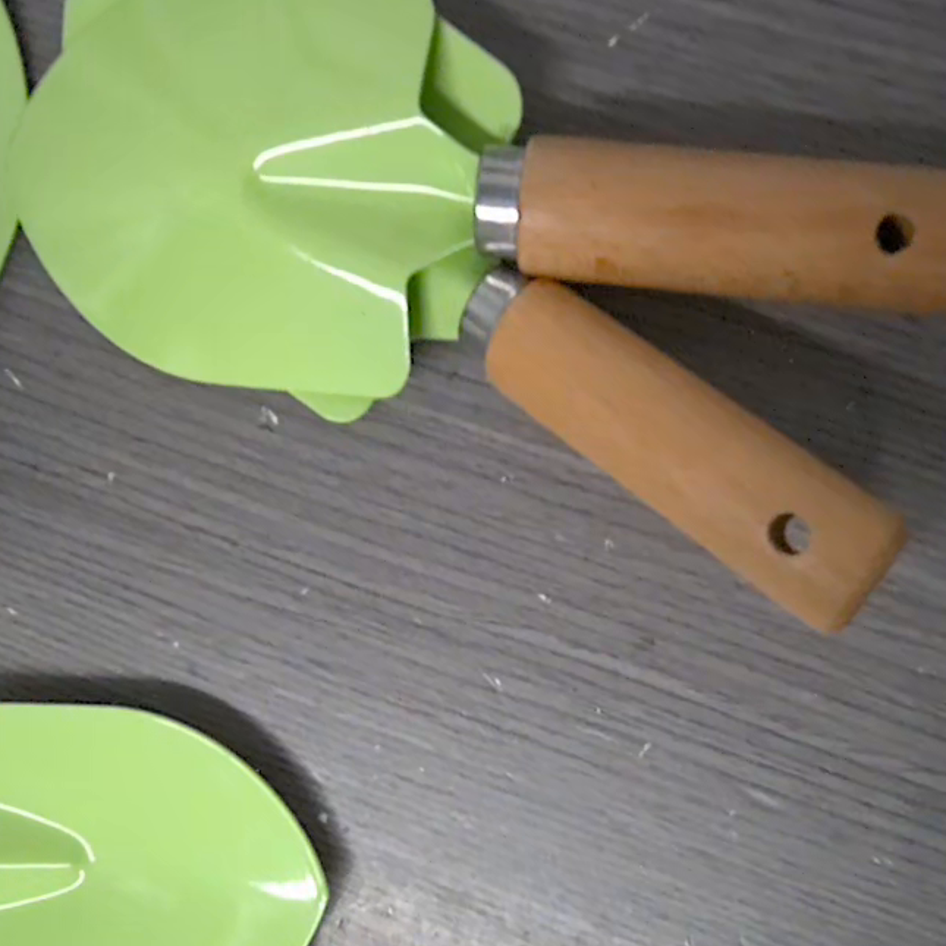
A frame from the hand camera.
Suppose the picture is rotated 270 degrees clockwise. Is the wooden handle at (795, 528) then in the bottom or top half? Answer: Top.
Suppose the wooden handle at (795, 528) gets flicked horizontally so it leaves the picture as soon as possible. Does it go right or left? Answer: Right.
